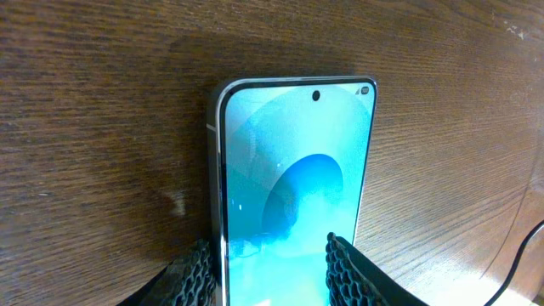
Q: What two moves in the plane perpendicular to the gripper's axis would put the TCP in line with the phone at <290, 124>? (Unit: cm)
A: right by 0.7 cm and up by 4.2 cm
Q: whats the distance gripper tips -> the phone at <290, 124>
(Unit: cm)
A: 4.4 cm
